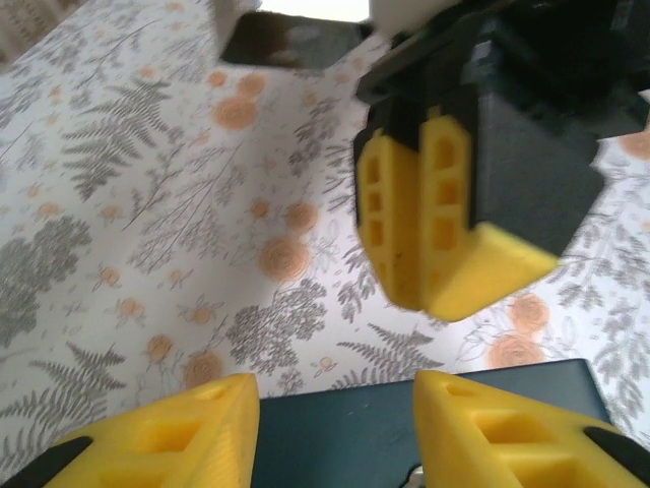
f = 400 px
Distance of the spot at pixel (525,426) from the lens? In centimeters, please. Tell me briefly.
The camera sees the spot at pixel (525,426) at a depth of 6.9 centimeters.
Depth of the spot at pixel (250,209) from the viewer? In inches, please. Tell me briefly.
The z-distance from the camera to the spot at pixel (250,209) is 13.8 inches.
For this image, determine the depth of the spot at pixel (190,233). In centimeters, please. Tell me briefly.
The spot at pixel (190,233) has a depth from the camera of 34.1 centimeters.
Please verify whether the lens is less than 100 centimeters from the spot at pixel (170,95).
Yes
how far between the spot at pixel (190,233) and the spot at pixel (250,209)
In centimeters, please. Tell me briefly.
Between the spot at pixel (190,233) and the spot at pixel (250,209), the distance is 5.5 centimeters.
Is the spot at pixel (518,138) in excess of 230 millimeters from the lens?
No
